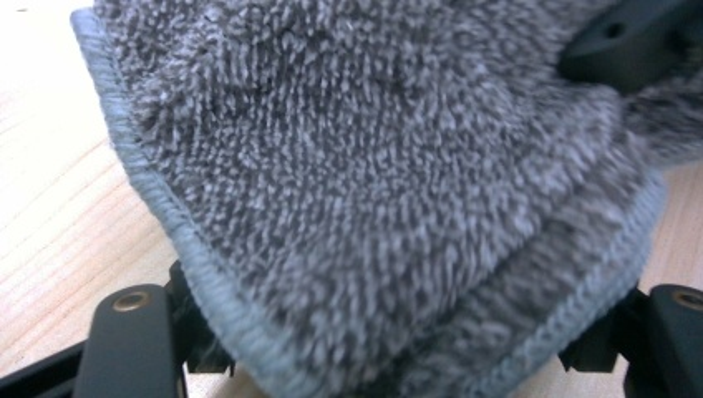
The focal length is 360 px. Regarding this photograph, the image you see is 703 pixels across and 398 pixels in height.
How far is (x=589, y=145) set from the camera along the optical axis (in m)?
0.068

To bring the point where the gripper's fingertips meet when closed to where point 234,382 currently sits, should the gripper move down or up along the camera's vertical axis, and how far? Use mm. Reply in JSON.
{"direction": "down", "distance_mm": 35}

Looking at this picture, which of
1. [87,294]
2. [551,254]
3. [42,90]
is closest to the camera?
[551,254]

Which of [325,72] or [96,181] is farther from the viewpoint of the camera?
[96,181]

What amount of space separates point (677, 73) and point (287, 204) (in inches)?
3.14

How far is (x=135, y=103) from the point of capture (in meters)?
0.073

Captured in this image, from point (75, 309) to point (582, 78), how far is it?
0.456ft

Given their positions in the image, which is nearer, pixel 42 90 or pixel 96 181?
pixel 96 181

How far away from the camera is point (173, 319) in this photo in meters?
0.063

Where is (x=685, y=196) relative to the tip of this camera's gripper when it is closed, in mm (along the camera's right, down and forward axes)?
(103, -8, 7)

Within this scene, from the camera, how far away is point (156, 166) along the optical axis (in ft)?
0.225

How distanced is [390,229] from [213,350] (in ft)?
0.139

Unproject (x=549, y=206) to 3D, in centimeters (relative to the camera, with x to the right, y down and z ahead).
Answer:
(3.6, 0.1, 6.4)

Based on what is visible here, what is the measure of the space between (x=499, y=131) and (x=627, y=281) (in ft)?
0.113

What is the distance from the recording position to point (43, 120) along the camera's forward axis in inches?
5.29

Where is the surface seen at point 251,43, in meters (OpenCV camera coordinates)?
(-0.021, -0.032, 0.074)

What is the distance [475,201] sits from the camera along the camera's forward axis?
0.067m

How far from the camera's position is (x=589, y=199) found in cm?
6.4

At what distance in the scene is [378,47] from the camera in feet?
0.250

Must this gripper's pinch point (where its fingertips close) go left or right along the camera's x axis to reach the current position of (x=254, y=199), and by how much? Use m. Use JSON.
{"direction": "left", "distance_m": 0.028}

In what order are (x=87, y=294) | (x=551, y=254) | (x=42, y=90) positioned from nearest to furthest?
(x=551, y=254)
(x=87, y=294)
(x=42, y=90)

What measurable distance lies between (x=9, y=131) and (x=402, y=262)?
0.510 ft

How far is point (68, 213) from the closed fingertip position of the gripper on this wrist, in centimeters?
10.1

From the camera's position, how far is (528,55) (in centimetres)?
7.7

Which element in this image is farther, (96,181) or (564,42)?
(96,181)

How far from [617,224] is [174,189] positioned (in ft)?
0.261

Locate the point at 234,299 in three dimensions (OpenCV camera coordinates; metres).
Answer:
(-0.020, 0.017, 0.061)
